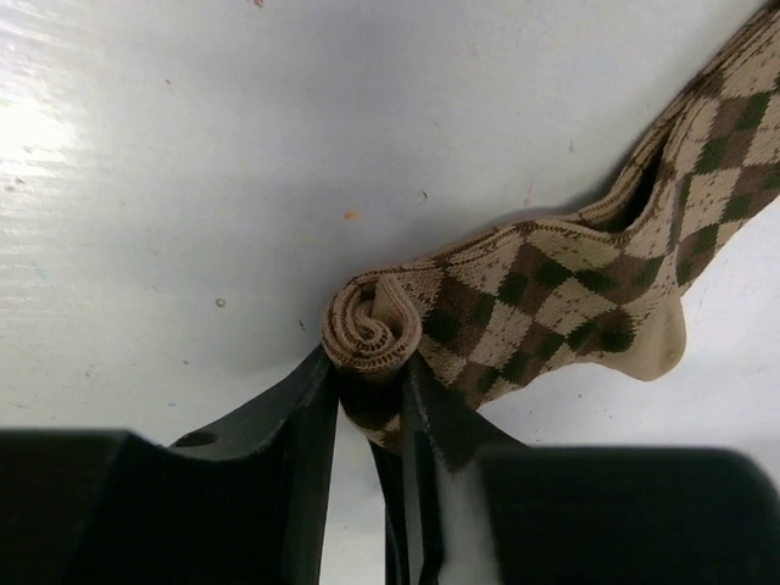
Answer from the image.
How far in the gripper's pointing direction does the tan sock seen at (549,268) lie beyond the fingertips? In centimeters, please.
2.8 cm
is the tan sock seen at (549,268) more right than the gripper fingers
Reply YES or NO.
YES
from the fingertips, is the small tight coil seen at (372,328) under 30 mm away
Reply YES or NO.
YES
